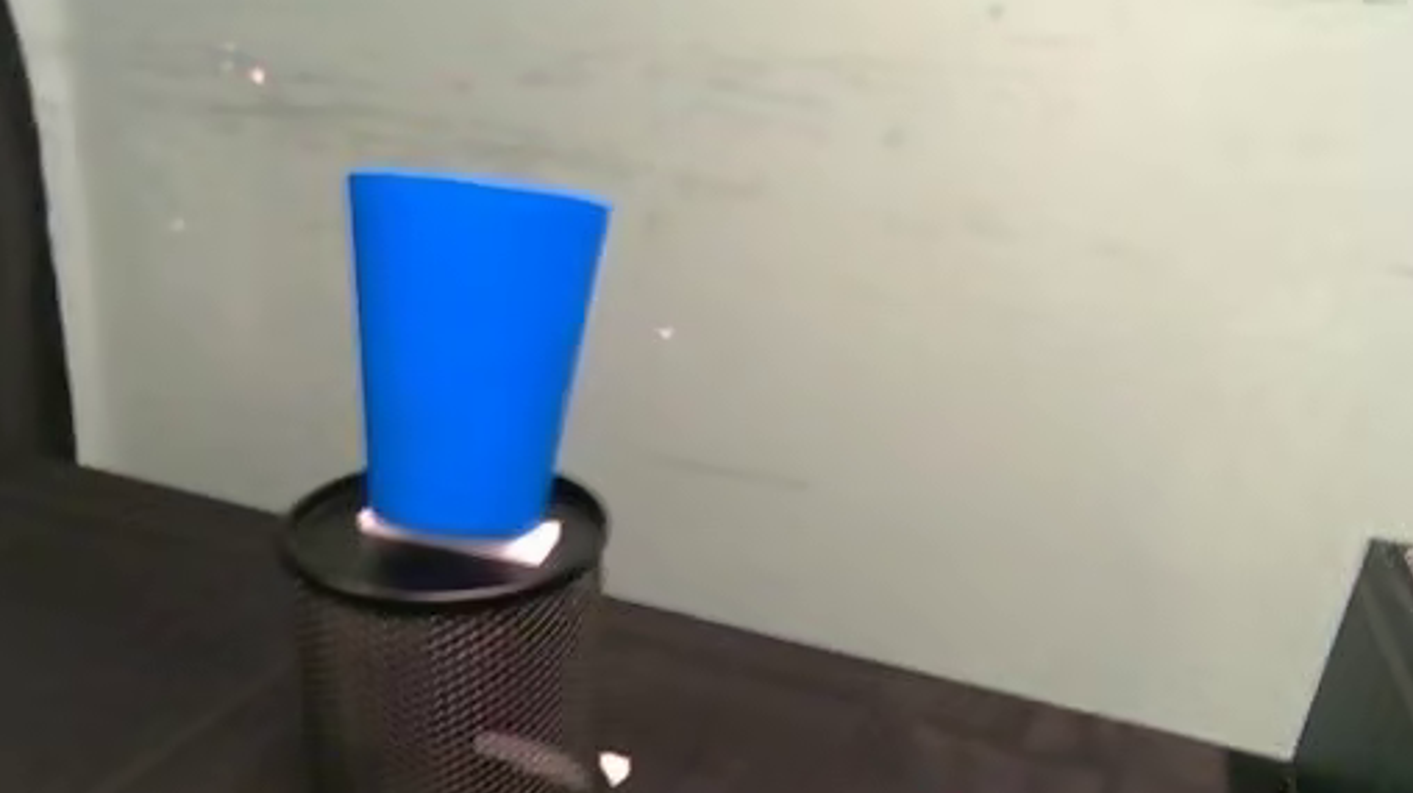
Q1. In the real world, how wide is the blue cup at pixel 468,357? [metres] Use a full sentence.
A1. To fit around the blue cup at pixel 468,357, the fingers should spread 0.050m.

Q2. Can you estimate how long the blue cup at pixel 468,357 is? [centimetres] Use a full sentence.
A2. The real-world length of the blue cup at pixel 468,357 comes to approximately 8.2cm.

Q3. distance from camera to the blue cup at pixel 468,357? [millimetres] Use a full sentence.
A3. The blue cup at pixel 468,357 sits 245mm from the camera.

